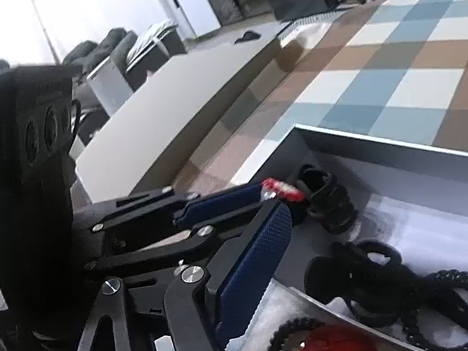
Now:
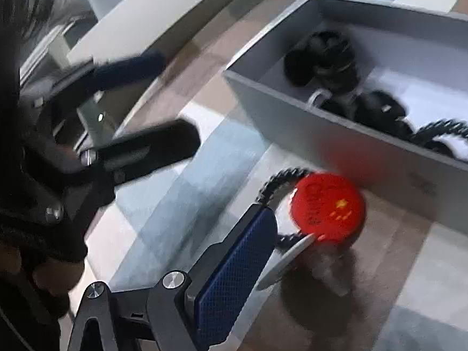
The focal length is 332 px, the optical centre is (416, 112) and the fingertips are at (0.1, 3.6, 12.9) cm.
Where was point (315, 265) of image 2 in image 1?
out of view
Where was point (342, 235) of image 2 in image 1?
out of view
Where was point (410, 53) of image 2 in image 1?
[406, 184]
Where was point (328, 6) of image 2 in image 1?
[313, 139]
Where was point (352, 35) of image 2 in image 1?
[342, 166]
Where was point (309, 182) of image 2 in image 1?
[316, 336]
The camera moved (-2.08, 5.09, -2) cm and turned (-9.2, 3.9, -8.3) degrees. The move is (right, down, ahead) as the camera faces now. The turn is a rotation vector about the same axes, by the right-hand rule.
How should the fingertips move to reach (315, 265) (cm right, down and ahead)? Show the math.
Match in image 1: out of view, so can't triangulate
Depth ≈ 15.0 cm
Right of the camera ≈ -5.1 cm
Down from the camera ≈ 7.8 cm
From the fingertips = (right, down, depth) − fingertips = (-5.1, 7.8, 15.0) − (0.1, 3.6, 12.9) = (-5.2, 4.2, 2.1) cm
Would closing now pinch that exact spot? no
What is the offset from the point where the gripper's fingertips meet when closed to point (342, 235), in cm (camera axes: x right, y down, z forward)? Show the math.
Match in image 1: out of view, so can't triangulate
Depth ≈ 16.4 cm
Right of the camera ≈ -3.9 cm
Down from the camera ≈ 6.5 cm
From the fingertips = (right, down, depth) − fingertips = (-3.9, 6.5, 16.4) − (0.1, 3.6, 12.9) = (-4.0, 2.9, 3.5) cm
Would closing now pinch that exact spot? no
